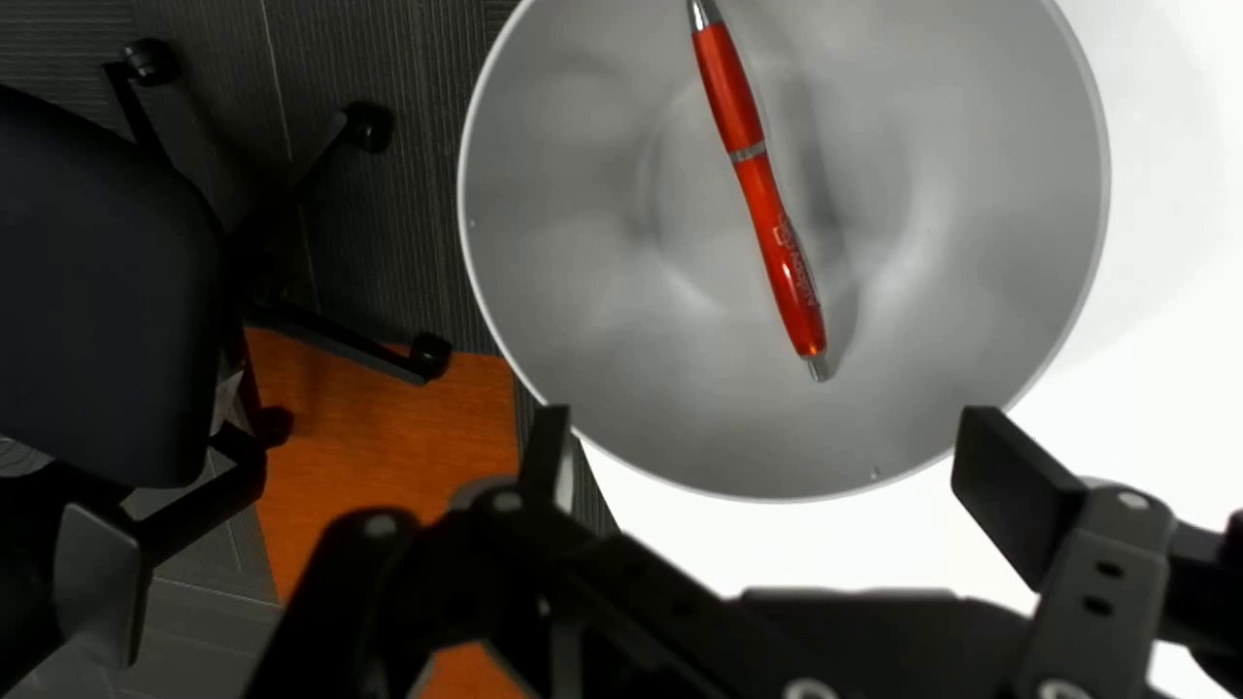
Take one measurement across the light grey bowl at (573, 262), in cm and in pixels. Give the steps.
True size: about 17.3 cm
Edge pixels: (463, 250), (1100, 250)
Apparent size = 1100 - 463 = 637 px
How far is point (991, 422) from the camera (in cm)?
14.5
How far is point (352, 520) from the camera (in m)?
0.11
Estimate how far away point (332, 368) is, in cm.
123.4
